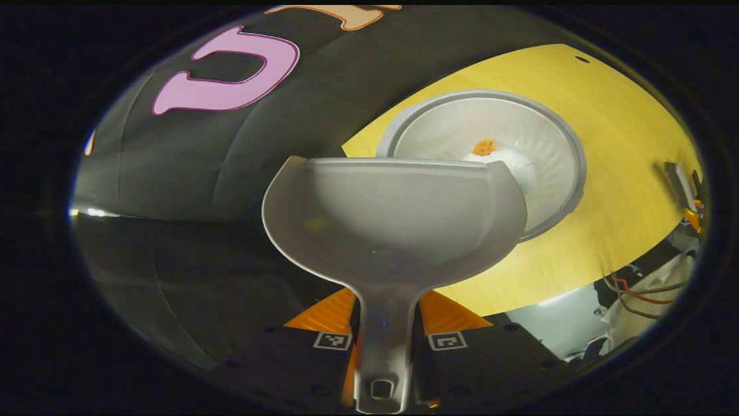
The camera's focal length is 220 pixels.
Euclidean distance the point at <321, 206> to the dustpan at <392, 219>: 6.3 centimeters.
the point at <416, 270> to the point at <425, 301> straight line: 4.0 centimeters.
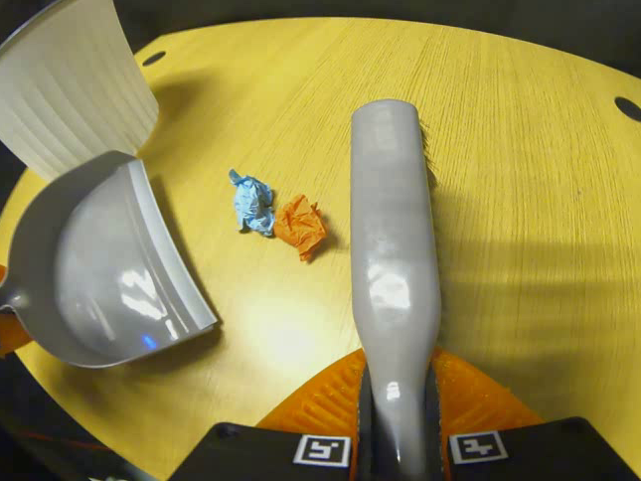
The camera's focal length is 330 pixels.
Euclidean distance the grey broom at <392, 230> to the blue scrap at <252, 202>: 14.0 centimeters.
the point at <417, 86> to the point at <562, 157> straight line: 16.4 centimeters.
